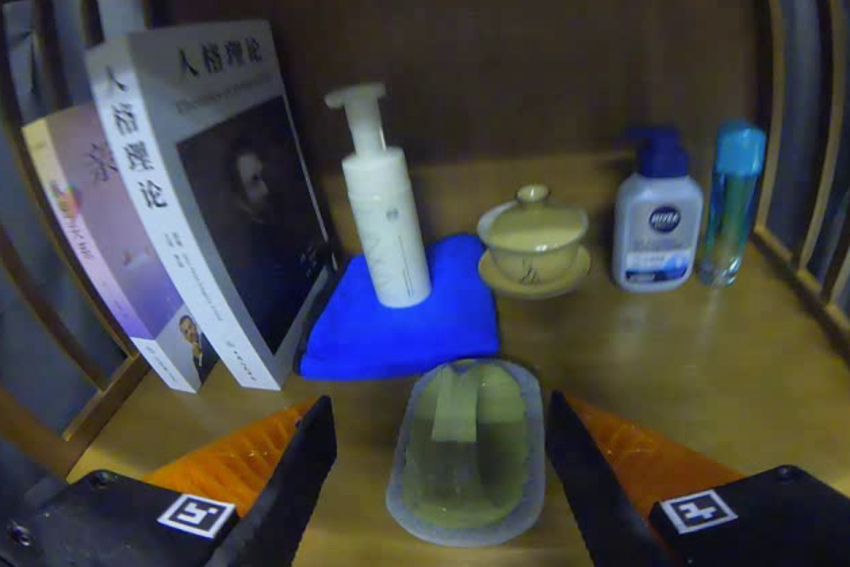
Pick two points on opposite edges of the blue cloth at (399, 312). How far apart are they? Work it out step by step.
Real size ~ 12.8 cm
Edges: (312, 331), (492, 292)
Size in pixels = sqrt((492 - 312)**2 + (331 - 292)**2) = 184 px
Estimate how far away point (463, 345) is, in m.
0.267
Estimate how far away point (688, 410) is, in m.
0.206
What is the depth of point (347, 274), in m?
0.348
